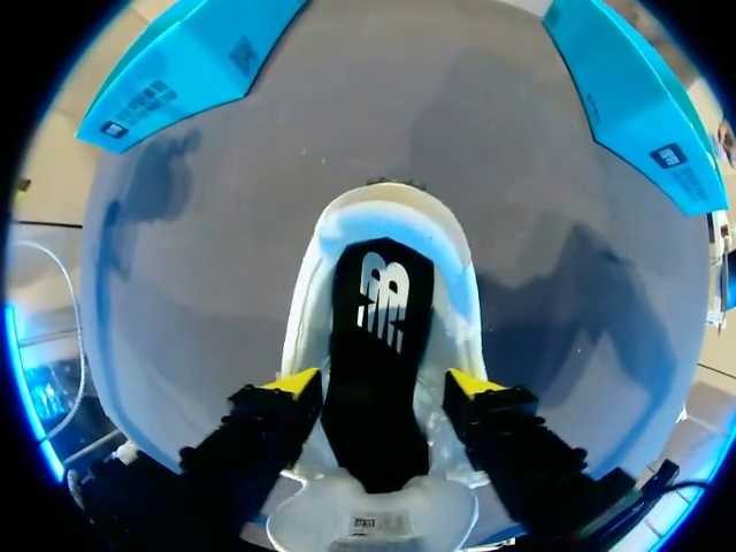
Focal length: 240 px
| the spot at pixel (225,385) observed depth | 19.5 cm |
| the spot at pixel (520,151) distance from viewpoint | 17.4 cm |
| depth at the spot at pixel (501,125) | 17.3 cm |
